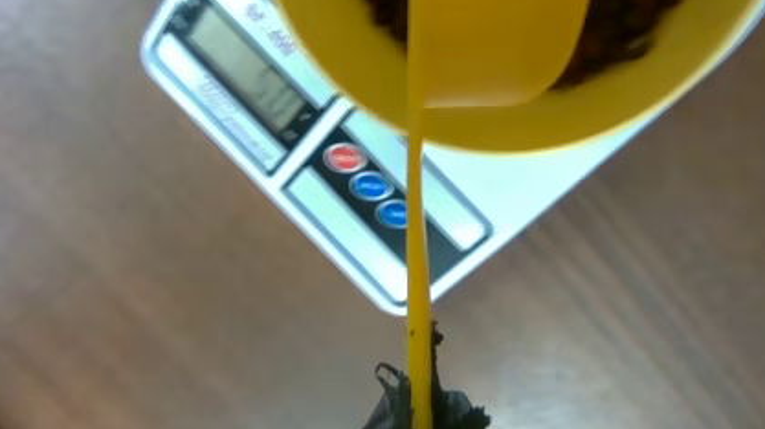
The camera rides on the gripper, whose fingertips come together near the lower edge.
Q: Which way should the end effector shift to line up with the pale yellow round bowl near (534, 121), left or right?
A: right
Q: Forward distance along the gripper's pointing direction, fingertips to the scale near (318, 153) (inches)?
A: 5.5 inches
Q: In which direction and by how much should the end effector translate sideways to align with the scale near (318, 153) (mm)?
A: 44 millimeters left
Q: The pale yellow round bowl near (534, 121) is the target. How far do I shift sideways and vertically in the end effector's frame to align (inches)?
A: 1.0 inches right and 1.0 inches up
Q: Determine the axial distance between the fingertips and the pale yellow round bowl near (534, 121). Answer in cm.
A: 7.9 centimeters
